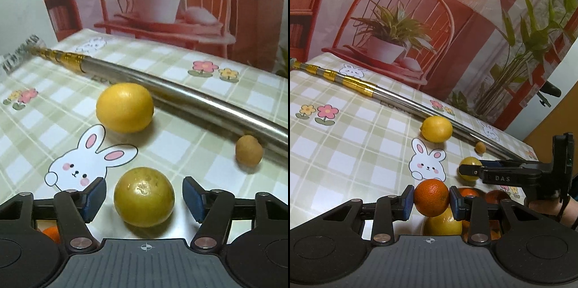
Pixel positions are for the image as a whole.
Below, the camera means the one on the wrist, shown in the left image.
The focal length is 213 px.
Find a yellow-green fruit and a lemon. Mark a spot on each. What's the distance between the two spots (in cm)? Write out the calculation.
Yellow-green fruit: at (144, 197), depth ≈ 14.3 cm
Lemon: at (124, 107), depth ≈ 20.4 cm
Offset in the image plane ≈ 7.1 cm
Depth offset = 20.4 − 14.3 = 6.1 cm
Total distance = √(offset in the image plane² + depth offset²) = √(7.1² + 6.1²) = 9.4 cm
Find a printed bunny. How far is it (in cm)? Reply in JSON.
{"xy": [85, 160], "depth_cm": 21.8}
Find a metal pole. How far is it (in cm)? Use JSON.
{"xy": [239, 115], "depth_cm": 19.6}
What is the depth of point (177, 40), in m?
0.550
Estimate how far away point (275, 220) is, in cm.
6.2
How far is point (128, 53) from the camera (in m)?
0.375
